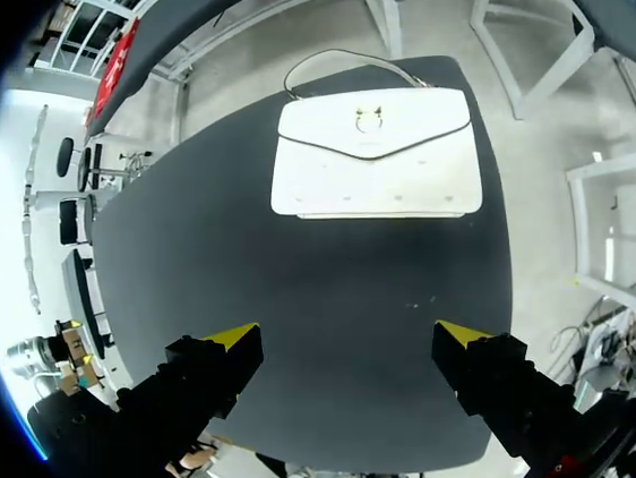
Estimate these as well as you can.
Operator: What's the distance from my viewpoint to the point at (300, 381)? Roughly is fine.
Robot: 31 cm
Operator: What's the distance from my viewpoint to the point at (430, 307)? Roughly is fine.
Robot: 24 cm
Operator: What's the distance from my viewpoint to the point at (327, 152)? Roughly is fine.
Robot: 21 cm
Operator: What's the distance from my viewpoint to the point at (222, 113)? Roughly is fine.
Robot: 126 cm
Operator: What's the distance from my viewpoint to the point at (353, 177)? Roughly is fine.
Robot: 21 cm
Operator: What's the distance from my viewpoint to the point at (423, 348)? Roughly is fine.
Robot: 25 cm
